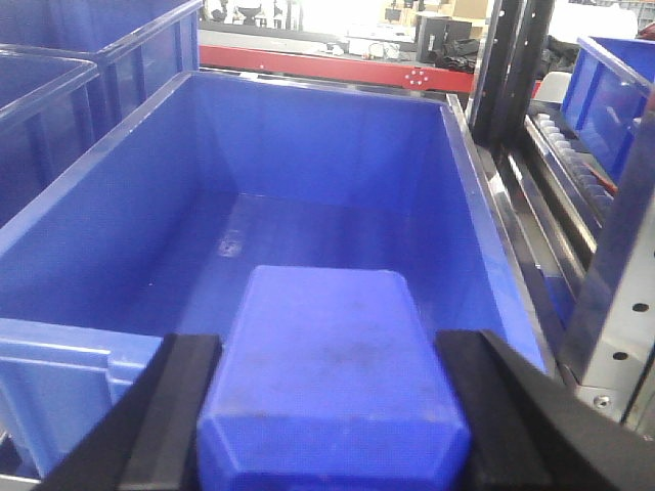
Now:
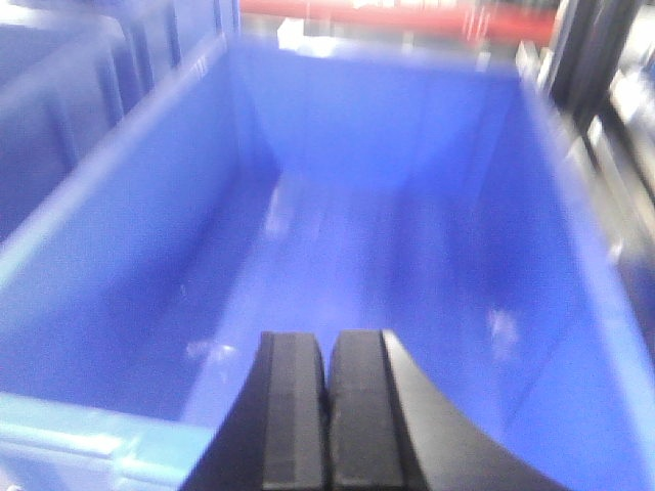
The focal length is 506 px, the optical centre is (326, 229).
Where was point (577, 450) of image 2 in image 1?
hidden
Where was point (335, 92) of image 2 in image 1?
[286, 119]
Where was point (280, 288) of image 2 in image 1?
[238, 285]
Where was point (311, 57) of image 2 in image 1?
[265, 89]
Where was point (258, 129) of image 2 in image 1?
[218, 152]
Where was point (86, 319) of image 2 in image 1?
[68, 295]
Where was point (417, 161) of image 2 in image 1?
[358, 179]
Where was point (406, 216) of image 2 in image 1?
[350, 226]
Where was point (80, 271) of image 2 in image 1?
[66, 251]
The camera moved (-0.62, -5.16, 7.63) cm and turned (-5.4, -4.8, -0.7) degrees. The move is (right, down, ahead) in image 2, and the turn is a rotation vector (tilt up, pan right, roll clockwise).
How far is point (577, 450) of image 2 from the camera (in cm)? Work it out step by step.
Same point in image 1: hidden, so can't triangulate
Depth by eye ≈ 28.0 cm
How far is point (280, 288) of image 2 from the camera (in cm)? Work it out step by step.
Same point in image 1: (238, 285)
Lens distortion: small
With the camera's turn undone = (238, 285) rotated by (5.4, 4.8, 0.7) degrees = (281, 236)
Shift in y = 236 - 288 = -52 px
Pixels from centre = 236 - 229 = 7 px
Depth = (focal length * move down - pixels from centre * move ahead) / shift = (506 * (-5.16) - 7 * 7.63) / (-52) = (-2610.96 - 53.41) / (-52) = -2664.37 / (-52) = 51.2 cm
